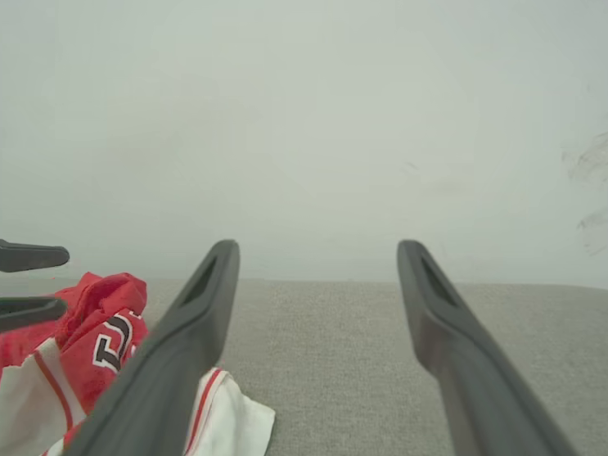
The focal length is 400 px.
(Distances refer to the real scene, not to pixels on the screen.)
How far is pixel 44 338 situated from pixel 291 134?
38.2 cm

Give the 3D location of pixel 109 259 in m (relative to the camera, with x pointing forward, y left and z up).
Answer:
(0.661, 0.321, -0.052)

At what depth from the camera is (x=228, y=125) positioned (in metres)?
0.561

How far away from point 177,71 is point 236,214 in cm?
21.3

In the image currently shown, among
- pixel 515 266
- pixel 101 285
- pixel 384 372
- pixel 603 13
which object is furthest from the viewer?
pixel 515 266

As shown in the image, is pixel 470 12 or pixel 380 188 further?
pixel 380 188

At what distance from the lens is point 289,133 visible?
55.6 centimetres

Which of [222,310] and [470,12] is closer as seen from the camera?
[222,310]

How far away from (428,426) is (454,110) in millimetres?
408

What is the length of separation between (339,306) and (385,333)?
0.064m

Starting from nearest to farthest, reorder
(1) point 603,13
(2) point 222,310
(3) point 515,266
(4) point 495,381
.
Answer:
(4) point 495,381, (2) point 222,310, (1) point 603,13, (3) point 515,266

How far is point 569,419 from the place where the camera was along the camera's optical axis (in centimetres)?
26.2

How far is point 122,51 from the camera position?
53.9 centimetres

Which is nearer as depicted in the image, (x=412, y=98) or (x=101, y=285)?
(x=101, y=285)

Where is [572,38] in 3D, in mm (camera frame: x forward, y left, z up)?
(476, -332, 235)

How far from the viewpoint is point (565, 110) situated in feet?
1.662

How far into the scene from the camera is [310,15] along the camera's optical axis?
0.500 metres

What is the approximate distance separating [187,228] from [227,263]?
55.1cm

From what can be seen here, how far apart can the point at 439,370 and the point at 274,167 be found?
20.29 inches

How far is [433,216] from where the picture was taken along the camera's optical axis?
1.897 feet

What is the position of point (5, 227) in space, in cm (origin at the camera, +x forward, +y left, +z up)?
(65.9, 49.3, 0.1)

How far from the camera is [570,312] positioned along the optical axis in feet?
1.265

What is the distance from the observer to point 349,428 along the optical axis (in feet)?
0.847
